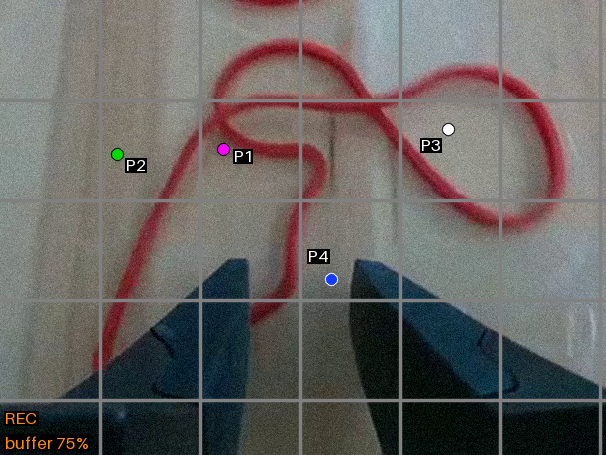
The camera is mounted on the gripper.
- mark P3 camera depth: 11.9 cm
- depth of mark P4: 11.2 cm
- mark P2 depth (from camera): 12.0 cm
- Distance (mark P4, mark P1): 3.6 cm
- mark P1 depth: 12.0 cm
